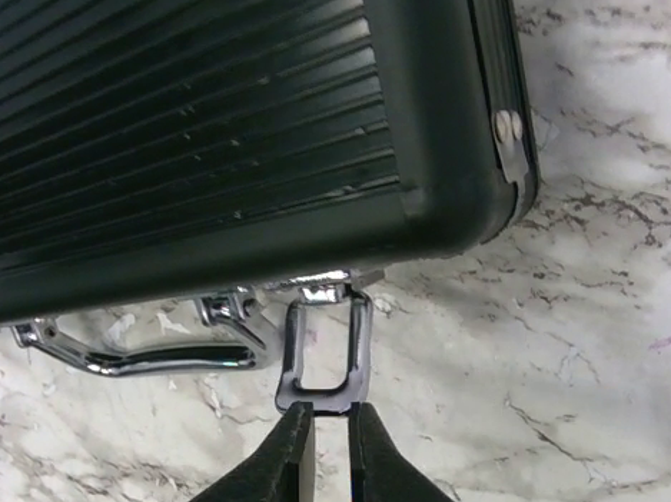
What is the lateral distance, with direction, from the gripper tips to the briefcase at <183, 142>? -> Roughly 0.034 m left for the briefcase at <183, 142>.
From the camera, how far is the briefcase at <183, 142>? -> Its depth is about 0.139 m.
